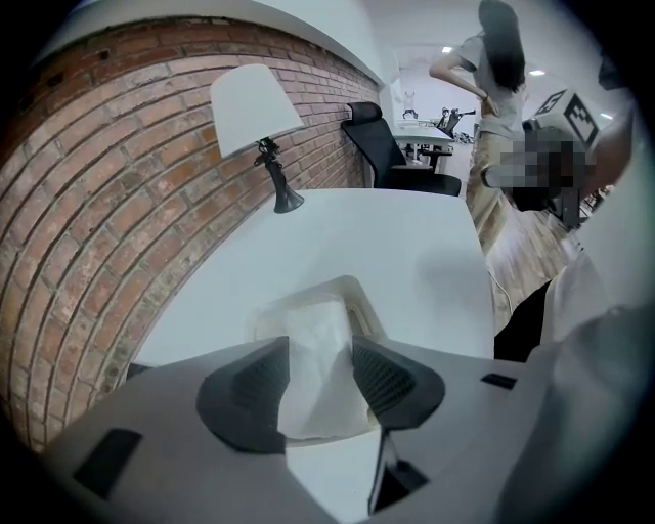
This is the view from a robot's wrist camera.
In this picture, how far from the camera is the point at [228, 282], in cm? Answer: About 28.4 cm from the camera.
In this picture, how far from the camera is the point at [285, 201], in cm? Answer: About 40.9 cm from the camera.
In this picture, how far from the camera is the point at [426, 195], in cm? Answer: About 32.7 cm from the camera.
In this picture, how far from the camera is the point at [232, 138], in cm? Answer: About 23.2 cm from the camera.
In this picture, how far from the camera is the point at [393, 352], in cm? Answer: About 6.9 cm from the camera.
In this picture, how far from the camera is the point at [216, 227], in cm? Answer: About 38.2 cm from the camera.
